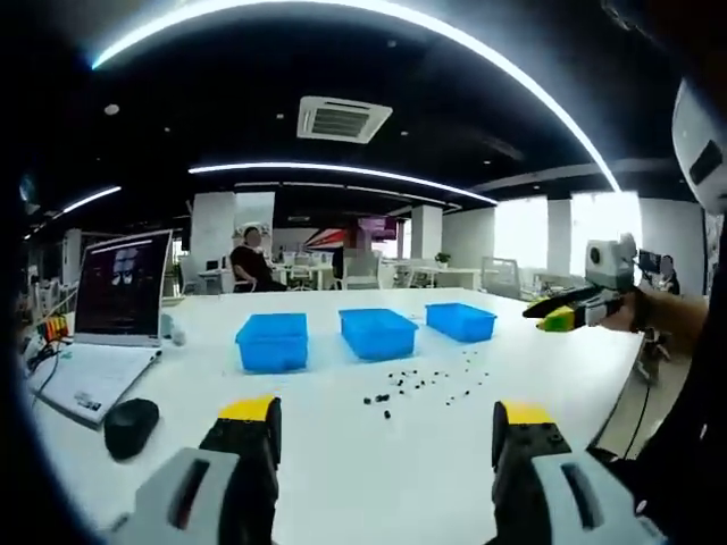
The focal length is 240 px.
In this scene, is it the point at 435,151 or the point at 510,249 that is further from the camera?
the point at 510,249

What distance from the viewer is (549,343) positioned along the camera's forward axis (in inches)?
18.42

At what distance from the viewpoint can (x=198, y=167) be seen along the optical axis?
265.4 cm

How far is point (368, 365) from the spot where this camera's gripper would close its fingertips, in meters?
0.269

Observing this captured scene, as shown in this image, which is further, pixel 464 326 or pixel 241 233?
pixel 241 233

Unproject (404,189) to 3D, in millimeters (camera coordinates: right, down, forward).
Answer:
(559, -2366, 4973)

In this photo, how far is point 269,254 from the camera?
378.6 centimetres

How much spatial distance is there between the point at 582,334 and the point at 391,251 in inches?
210.90

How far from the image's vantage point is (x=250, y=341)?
324mm

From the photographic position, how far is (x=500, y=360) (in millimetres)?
395

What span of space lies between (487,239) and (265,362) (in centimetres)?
550.5

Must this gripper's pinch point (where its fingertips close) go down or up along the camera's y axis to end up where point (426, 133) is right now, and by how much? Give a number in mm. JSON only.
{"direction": "up", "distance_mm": 2103}

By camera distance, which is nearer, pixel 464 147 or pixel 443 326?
pixel 443 326

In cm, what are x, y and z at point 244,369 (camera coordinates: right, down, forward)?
(-21.7, 12.0, 32.7)

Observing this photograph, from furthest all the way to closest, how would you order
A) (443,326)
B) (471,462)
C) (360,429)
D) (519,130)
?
(519,130) > (443,326) > (360,429) > (471,462)

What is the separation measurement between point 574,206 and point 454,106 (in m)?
3.432

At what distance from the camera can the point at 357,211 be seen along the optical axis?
543.0 cm

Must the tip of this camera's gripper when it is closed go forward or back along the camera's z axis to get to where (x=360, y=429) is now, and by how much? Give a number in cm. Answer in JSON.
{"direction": "forward", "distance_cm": 10.0}

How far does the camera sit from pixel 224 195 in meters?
4.168

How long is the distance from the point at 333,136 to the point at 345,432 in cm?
306.0

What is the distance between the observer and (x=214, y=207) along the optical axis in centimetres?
410.7

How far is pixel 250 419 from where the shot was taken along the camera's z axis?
0.262 feet

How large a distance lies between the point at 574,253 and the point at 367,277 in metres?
4.051

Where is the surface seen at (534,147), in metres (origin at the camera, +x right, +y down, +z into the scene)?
(2.118, -2.026, 2.298)

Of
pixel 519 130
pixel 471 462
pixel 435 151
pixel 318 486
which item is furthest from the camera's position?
pixel 435 151

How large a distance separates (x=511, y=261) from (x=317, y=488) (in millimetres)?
2614

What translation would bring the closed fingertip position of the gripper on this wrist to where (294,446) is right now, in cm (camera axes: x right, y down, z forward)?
(-8.0, 9.6, 6.2)
